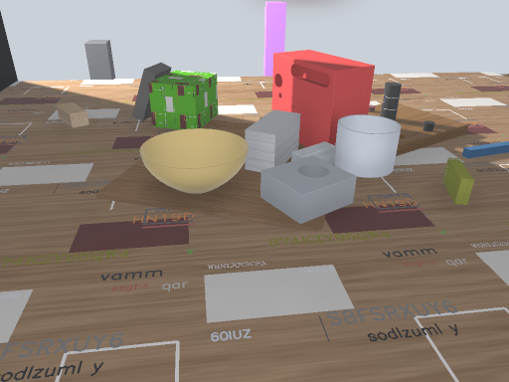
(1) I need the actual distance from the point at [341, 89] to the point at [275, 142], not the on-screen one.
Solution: 13.7 cm
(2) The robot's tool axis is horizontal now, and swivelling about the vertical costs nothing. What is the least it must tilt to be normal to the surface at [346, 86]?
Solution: 0 degrees
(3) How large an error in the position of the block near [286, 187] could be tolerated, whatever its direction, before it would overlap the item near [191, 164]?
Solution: 2.6 cm
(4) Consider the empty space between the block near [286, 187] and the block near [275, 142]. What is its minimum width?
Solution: 4.3 cm
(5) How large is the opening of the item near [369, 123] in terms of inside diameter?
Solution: 8.4 cm
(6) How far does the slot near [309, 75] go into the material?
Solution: 1.1 cm
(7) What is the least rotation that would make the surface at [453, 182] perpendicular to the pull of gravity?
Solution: 90 degrees
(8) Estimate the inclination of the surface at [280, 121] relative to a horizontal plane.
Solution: 1 degree
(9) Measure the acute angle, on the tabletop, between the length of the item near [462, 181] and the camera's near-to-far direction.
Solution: 9 degrees
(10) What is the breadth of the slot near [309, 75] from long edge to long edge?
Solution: 2.1 cm
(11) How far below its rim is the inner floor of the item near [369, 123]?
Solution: 6.2 cm
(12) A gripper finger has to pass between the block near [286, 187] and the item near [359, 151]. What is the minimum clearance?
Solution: 5.8 cm
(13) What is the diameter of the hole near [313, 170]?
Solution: 4.0 cm
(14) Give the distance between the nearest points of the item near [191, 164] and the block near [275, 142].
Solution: 1.3 cm
